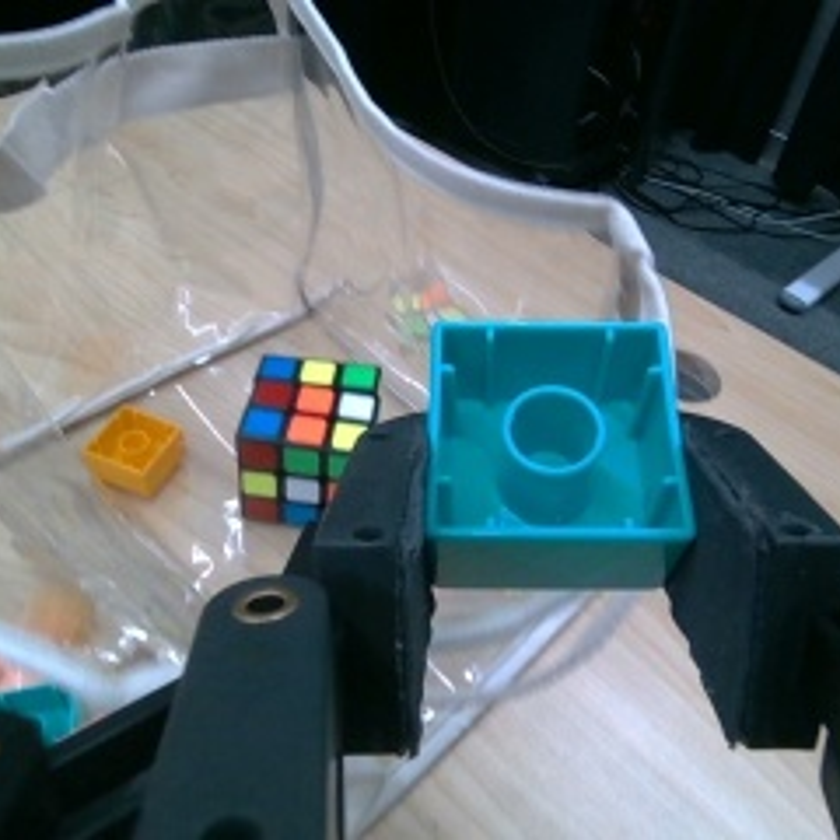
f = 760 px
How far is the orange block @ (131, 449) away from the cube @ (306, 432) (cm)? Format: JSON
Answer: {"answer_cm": 9.3}
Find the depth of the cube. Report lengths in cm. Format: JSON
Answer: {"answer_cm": 31.9}
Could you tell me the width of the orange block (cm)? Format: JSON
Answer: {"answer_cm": 3.9}
